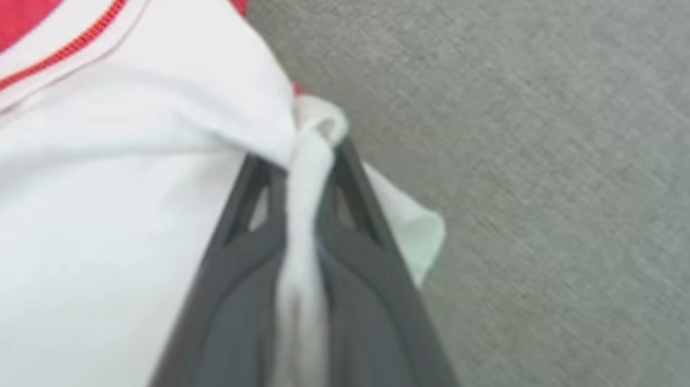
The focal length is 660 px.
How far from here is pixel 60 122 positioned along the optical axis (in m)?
0.14

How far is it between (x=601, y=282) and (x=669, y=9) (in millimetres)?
96

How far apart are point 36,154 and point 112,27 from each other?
0.113ft

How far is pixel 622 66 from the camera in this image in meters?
0.21

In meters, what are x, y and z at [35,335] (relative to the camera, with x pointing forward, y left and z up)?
(0.149, 0.071, -0.033)

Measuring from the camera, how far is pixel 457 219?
7.65 inches

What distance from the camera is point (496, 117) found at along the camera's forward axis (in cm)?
19.9

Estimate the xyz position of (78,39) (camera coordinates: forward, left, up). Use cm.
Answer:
(14.7, 6.3, 3.7)

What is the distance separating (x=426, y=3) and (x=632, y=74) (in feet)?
0.24

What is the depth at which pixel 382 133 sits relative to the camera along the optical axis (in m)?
0.19

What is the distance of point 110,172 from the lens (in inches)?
5.65

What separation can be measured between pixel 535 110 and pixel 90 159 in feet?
0.43

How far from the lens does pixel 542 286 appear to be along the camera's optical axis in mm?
201

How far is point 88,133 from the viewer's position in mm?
142

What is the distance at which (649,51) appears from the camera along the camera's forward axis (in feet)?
0.71

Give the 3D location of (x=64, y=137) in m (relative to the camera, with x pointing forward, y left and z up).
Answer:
(0.143, 0.064, 0.013)
